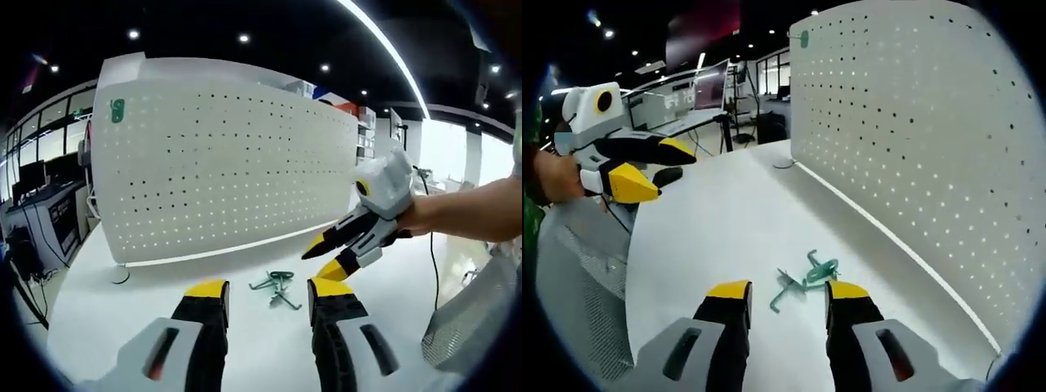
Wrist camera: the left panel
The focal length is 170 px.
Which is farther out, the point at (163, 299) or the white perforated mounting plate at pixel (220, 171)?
Looks like the white perforated mounting plate at pixel (220, 171).
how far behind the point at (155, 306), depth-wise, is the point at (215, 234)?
Approximately 156 mm.
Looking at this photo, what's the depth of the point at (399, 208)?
Roughly 160 mm from the viewpoint.
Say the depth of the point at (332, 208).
531 mm, roughly.
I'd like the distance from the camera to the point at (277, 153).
Roughly 372 mm from the viewpoint.
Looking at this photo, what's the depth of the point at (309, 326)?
About 196 mm.
